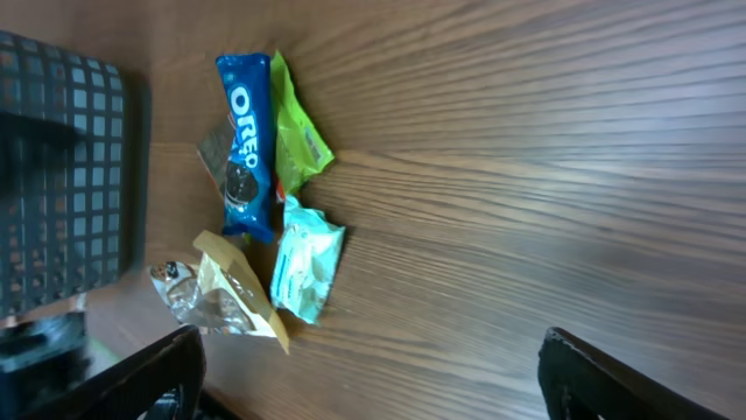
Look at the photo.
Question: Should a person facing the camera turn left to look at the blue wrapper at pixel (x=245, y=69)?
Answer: No.

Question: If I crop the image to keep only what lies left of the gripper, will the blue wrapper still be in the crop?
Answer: Yes.

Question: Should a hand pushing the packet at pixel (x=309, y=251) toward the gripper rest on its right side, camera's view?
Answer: No.

